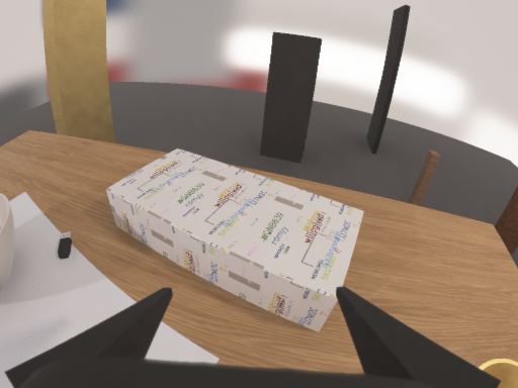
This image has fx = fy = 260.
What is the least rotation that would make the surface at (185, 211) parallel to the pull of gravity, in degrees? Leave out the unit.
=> 90
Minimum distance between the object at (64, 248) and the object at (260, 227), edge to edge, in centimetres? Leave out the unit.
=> 5.9
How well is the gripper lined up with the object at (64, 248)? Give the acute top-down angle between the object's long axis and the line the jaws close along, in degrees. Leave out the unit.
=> 65
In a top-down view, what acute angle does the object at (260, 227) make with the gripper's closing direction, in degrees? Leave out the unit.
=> 27
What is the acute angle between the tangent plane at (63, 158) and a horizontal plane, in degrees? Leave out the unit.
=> 0
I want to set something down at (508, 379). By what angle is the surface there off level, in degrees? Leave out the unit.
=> 66
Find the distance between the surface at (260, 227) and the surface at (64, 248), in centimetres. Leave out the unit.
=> 21.9
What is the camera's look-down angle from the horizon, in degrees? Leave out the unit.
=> 34
